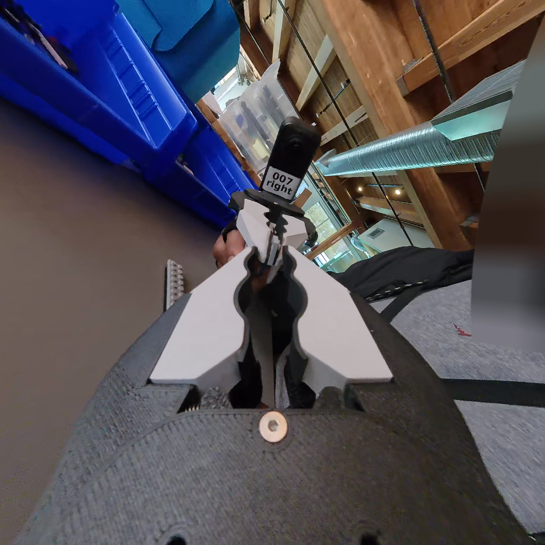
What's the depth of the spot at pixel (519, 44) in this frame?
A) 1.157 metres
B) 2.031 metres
B) 2.031 metres
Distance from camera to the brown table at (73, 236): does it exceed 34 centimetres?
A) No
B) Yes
A) No
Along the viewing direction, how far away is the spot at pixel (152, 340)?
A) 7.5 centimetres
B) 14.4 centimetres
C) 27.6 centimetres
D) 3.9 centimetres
A) 7.5 centimetres
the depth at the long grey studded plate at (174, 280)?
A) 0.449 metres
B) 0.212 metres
B) 0.212 metres
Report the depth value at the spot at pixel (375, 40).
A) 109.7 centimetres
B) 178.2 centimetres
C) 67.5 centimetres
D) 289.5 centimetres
D) 289.5 centimetres
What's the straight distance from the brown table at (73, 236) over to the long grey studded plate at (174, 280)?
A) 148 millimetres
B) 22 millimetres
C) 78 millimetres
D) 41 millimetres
C) 78 millimetres
